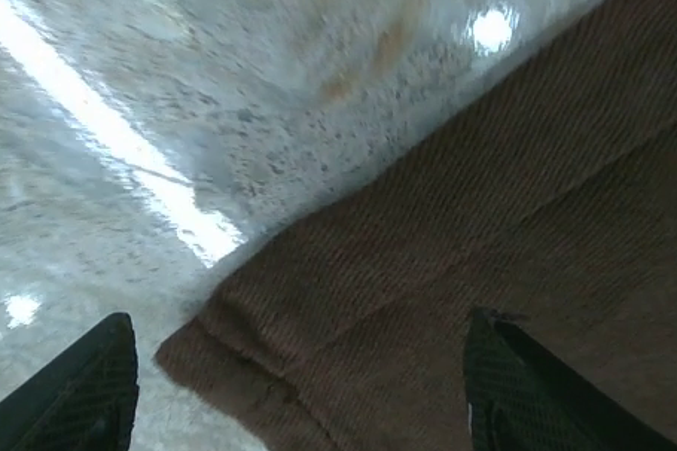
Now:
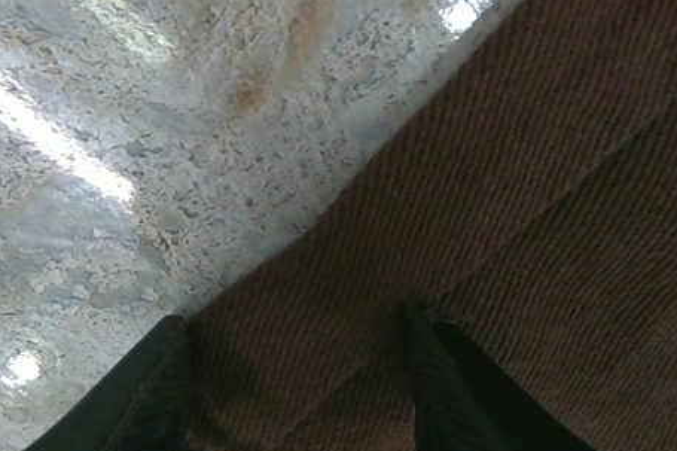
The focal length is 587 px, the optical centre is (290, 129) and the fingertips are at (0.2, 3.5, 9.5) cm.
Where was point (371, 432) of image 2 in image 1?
[384, 355]
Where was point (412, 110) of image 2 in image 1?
[462, 108]
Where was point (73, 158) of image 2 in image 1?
[195, 115]
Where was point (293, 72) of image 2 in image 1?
[376, 73]
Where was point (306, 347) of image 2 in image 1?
[346, 280]
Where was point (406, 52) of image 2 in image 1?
[465, 69]
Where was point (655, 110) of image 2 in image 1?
[648, 134]
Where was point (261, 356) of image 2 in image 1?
[309, 283]
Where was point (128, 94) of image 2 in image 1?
[247, 72]
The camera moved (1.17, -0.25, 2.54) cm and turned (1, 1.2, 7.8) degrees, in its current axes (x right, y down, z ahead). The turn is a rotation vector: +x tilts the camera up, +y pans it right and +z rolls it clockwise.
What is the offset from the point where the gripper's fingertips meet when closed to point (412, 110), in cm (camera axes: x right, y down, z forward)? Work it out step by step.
In image 1: (462, 108)
Lens distortion: small
With the camera's turn undone = (462, 108) rotated by (-1, -1.2, -7.8) degrees = (445, 96)
Parallax in x = 445 - 412 = 33 px
Pixels from centre = 445 - 290 = 155 px
Depth = (focal length * move right - pixels from centre * move ahead) / parallax = (587 * 1.17 - 155 * 2.54) / 33 = (686.79 - 393.7) / 33 = 293.09 / 33 = 8.9 cm
Right of the camera = (x - centre x) * depth / focal length = (412 - 290) * 8.9 / 587 = 1.8 cm
Down from the camera = (y - centre y) * depth / focal length = (110 - 129) * 8.9 / 587 = -0.3 cm
From the fingertips = (right, down, depth) - fingertips = (1.8, -0.3, 8.9) - (0.2, 3.5, 9.5) = (1.6, -3.8, -0.6) cm
Would the fingertips close on that exact spot? no
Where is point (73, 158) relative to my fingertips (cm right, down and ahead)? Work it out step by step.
In image 1: (195, 115)
Lens distortion: small
With the camera's turn undone = (195, 115) rotated by (-1, -1.2, -7.8) degrees = (182, 139)
Parallax in x = 182 - 73 = 109 px
Pixels from centre = 182 - 290 = -108 px
Depth = (focal length * move right - pixels from centre * move ahead) / parallax = (587 * 1.17 - (-108) * 2.54) / 109 = (686.79 - (-274.32)) / 109 = 961.11 / 109 = 8.8 cm
Right of the camera = (x - centre x) * depth / focal length = (73 - 290) * 8.8 / 587 = -3.3 cm
Down from the camera = (y - centre y) * depth / focal length = (158 - 129) * 8.8 / 587 = 0.4 cm
From the fingertips = (right, down, depth) - fingertips = (-3.3, 0.4, 8.8) - (0.2, 3.5, 9.5) = (-3.5, -3.1, -0.7) cm
Would the fingertips close on that exact spot? no
